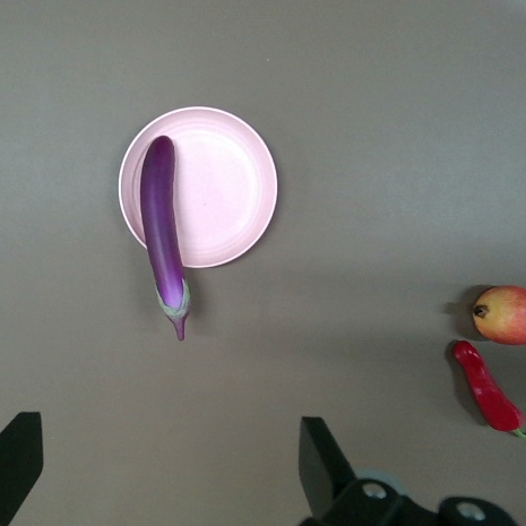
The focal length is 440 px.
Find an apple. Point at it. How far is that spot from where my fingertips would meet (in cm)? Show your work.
Where the fingertips would meet: at (171, 442), depth: about 16.4 cm
Apple: at (510, 316), depth: about 52.1 cm
Ahead = object depth - fingertip depth = 52.1 - 16.4 = 35.7 cm
Right of the fingertips: about 38.4 cm
Down from the fingertips: about -1.4 cm
Distance = sqrt(ahead^2 + right^2 + down^2) = sqrt(35.7^2 + 38.4^2 + (-1.4)^2) = 52.5 cm
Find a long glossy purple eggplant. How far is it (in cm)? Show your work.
Position in the image: (158, 164)
Opposite edges: (153, 140), (172, 322)
Span in pixels = sqrt((172 - 153)^2 + (322 - 140)^2) = 183 px
Actual span: about 22.2 cm
Depth = focal length * actual span / span in pixels = 440 * 22.2 / 183 = 53.4 cm
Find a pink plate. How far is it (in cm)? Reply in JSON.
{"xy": [224, 187], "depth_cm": 56.6}
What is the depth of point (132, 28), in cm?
54.7
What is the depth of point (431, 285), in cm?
58.0
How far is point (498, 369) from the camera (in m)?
0.592
